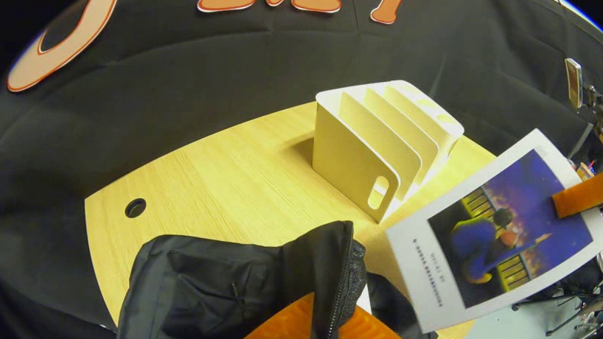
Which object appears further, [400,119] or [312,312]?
[400,119]

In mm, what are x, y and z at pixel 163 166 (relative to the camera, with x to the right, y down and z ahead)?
(-405, -24, 609)

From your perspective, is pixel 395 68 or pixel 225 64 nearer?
pixel 225 64

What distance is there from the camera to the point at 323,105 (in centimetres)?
46.3

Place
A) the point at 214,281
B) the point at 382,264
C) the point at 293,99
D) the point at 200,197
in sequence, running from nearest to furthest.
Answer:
the point at 214,281, the point at 382,264, the point at 200,197, the point at 293,99

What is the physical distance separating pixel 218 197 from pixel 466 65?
1.292 m

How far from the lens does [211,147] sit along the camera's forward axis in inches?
26.38

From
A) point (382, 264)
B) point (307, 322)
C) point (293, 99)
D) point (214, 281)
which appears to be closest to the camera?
point (307, 322)

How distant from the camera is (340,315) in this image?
0.310ft

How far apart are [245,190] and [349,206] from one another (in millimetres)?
246

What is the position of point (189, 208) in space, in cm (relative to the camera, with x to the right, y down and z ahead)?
(-26.6, 9.4, 50.7)

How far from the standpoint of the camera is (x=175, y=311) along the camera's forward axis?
24.3cm

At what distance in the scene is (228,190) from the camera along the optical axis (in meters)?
0.548

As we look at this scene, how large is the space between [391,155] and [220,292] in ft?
1.427

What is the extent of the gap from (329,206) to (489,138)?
41.70 inches

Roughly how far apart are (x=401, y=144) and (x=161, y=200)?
581 millimetres

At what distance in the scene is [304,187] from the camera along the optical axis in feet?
1.835

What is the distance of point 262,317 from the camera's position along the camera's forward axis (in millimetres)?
261

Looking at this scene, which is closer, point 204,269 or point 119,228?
point 204,269

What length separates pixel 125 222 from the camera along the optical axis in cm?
46.9

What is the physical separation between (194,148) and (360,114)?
0.483m

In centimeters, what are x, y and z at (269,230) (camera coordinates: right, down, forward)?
(-6.8, 14.0, 46.7)

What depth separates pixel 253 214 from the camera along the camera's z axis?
19.58 inches
